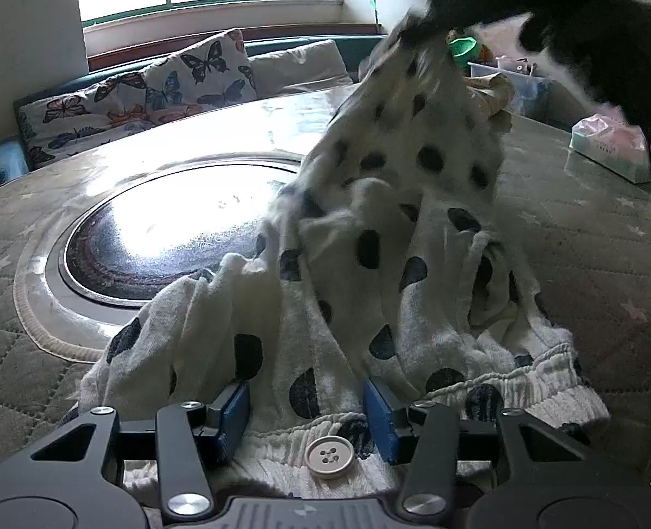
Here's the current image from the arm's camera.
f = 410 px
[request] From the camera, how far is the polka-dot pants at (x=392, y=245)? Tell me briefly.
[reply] It's about 0.192 m away.
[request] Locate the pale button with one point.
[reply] (x=331, y=458)
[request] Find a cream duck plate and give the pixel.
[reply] There isn't a cream duck plate in this view.
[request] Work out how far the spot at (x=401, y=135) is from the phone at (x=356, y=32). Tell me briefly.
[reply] I can't find the phone in this picture.
